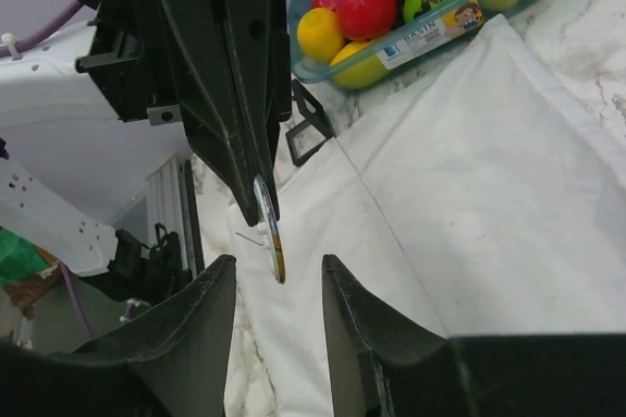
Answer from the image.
The cloth at pixel (480, 201) has a depth from the camera of 43 cm.
To be in line with the cloth at pixel (480, 201), the fingertips should slide 20 cm to the right.
